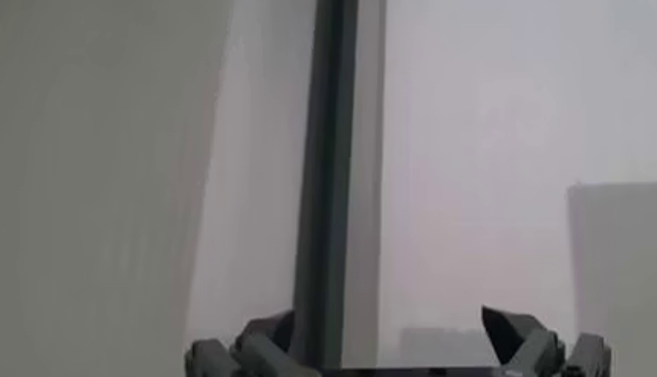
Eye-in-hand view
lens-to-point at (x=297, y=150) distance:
110.7 centimeters
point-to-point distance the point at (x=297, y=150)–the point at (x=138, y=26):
51.0 centimeters
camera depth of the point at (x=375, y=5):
116.6 centimeters
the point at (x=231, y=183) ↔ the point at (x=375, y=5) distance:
52.3 centimeters
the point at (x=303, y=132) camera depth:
111.7 centimeters
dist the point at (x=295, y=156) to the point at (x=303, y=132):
5.8 centimeters
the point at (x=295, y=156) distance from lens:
110.4 centimeters
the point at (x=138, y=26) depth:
124.6 centimeters
